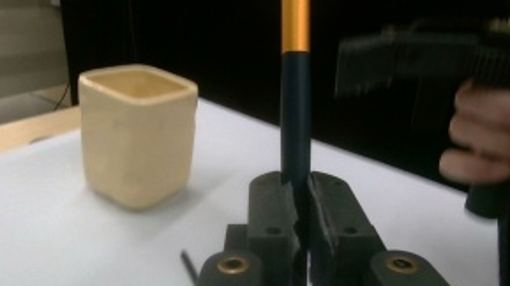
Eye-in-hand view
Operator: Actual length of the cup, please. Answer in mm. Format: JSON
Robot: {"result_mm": 140}
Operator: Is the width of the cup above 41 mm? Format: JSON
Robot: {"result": true}
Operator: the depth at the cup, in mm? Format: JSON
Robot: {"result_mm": 302}
